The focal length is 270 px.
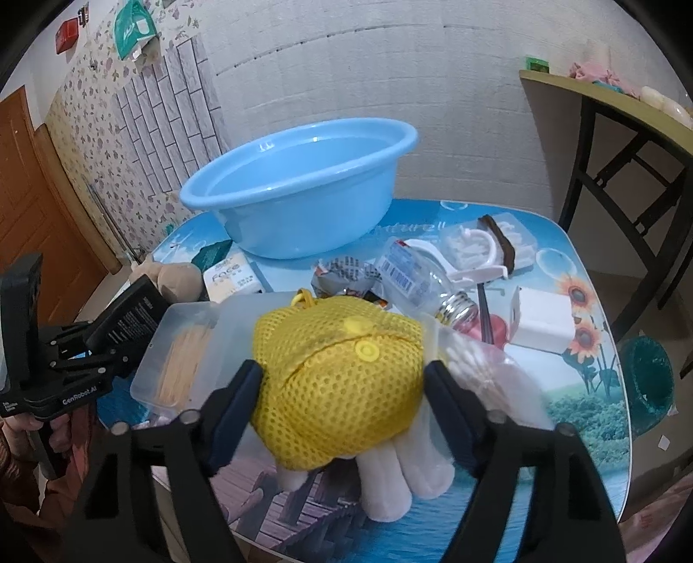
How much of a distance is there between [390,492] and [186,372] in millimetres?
162

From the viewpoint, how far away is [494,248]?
0.17m

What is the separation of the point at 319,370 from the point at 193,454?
55mm

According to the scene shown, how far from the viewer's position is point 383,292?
0.19 metres

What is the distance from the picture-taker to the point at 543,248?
0.21 meters

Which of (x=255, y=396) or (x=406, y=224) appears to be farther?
(x=406, y=224)

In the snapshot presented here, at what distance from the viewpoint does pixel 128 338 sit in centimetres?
17.5

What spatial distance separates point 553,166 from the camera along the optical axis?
1.749 feet

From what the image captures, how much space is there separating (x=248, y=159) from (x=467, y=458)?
397 millimetres

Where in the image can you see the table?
(585, 390)

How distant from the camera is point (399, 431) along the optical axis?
101 mm

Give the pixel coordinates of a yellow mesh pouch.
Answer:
(343, 373)

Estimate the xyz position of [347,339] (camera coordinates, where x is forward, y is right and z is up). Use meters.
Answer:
(0.102, 0.001, -0.018)

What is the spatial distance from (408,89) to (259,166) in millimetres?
490

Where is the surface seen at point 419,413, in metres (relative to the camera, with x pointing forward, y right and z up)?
(0.103, 0.032, -0.052)

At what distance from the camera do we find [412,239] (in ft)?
0.76

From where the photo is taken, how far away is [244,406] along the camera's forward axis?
0.278 feet

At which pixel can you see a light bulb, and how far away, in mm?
[434,285], 161 mm

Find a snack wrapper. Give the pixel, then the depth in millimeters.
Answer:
(346, 273), 180 millimeters

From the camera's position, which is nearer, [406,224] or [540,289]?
[540,289]

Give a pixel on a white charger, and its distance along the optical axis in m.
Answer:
(540, 319), 0.135 m
